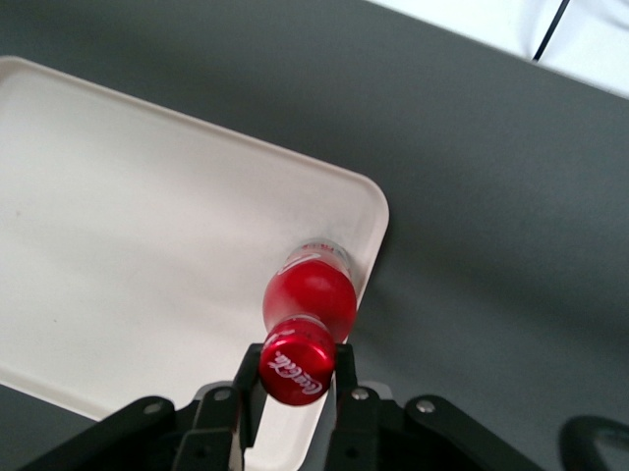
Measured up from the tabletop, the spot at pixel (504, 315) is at zero centimetres.
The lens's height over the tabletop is thirty-two centimetres.
